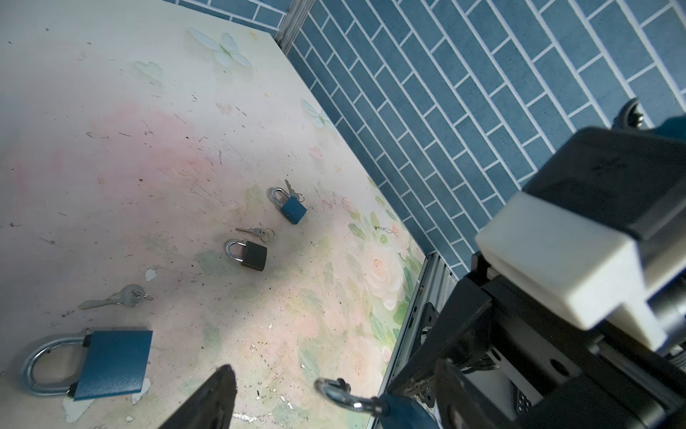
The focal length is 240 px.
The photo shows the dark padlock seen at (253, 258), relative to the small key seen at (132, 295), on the right.
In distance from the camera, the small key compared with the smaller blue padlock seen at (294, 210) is closer.
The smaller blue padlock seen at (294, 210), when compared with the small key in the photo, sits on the right.
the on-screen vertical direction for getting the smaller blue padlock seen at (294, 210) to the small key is down
